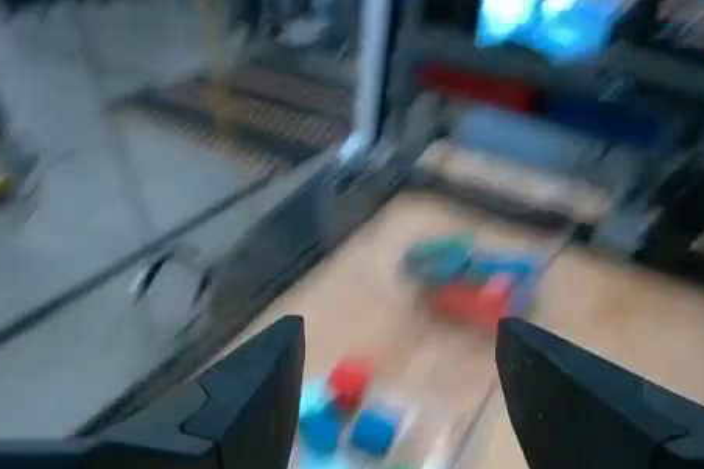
- The red block near (351, 377) width? Answer in a sentence.
- That'd be about 0.033 meters.
- In three-dimensional space, how far apart are the blue block near (374, 430) and the red block near (351, 377)? Tell me briefly.
- Just about 0.052 meters.
- Need depth of the blue block near (374, 430) from the camera. Answer in a sentence.
- I'd estimate 0.394 meters.
- gripper aperture needed for the blue block near (374, 430)? Tell me briefly.
- 0.031 meters, roughly.
- Depth reading at the red block near (351, 377)? Tell me briefly.
- Approximately 0.429 meters.
